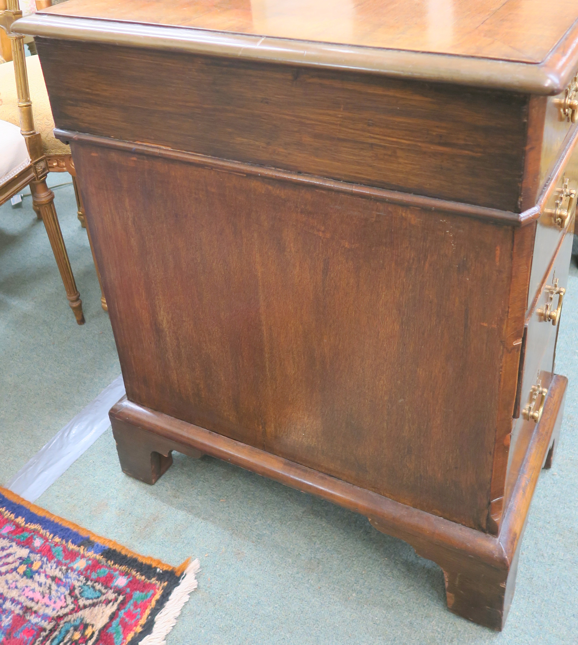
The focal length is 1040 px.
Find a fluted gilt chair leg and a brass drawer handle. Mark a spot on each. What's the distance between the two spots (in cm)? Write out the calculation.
Fluted gilt chair leg: at (57, 244), depth ≈ 192.4 cm
Brass drawer handle: at (548, 306), depth ≈ 129.7 cm
Difference in the image plane ≈ 76.2 cm
Depth difference = 192.4 − 129.7 = 62.7 cm
Distance = √(difference in the image plane² + depth difference²) = √(76.2² + 62.7²) = 98.7 cm
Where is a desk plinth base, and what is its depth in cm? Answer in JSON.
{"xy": [416, 527], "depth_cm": 133.9}
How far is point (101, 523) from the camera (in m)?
1.542
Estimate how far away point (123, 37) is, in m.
1.173
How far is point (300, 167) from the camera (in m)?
1.167
